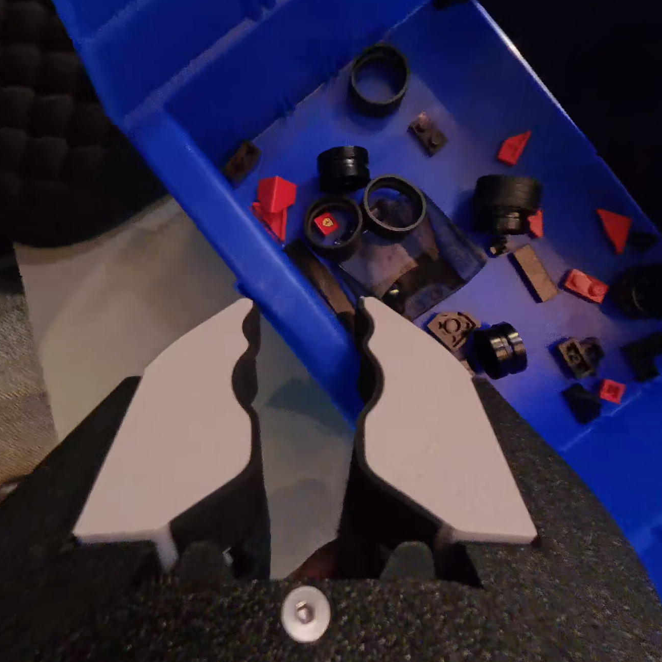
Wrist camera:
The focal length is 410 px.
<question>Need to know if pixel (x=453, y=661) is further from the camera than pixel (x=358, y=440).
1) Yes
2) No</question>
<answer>2</answer>
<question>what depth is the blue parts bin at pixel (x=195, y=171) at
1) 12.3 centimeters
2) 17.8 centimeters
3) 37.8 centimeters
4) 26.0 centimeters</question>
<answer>1</answer>
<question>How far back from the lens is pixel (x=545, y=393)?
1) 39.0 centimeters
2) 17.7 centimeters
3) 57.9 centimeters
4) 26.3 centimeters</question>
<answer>2</answer>
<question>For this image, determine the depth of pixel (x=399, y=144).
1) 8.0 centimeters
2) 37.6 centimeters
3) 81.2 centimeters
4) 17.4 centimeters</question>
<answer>4</answer>
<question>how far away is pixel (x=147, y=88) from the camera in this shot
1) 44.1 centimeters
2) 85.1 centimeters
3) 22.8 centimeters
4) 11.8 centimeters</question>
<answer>4</answer>
